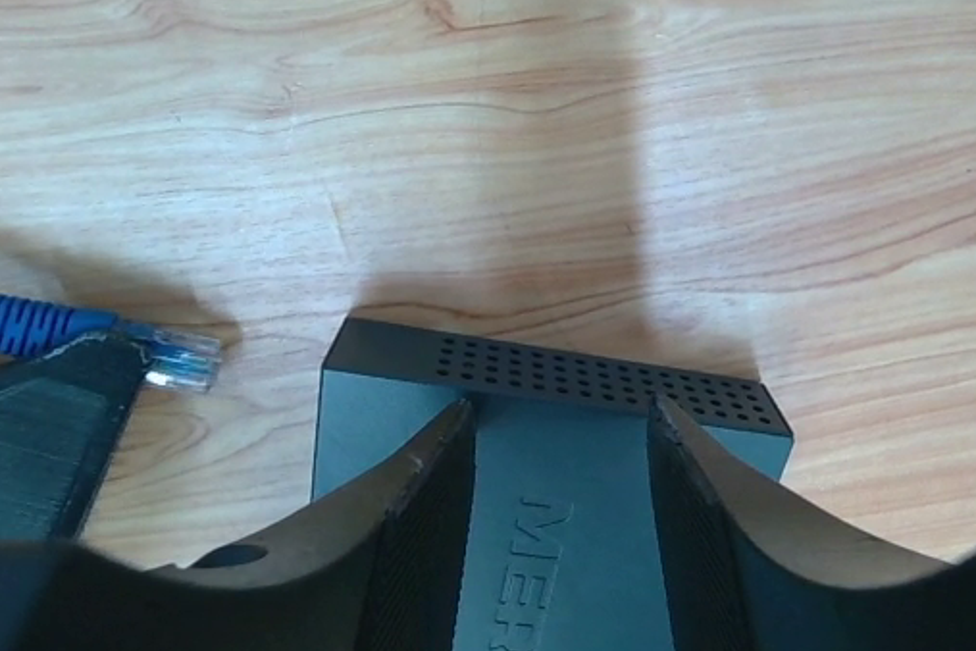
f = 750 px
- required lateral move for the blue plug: Left
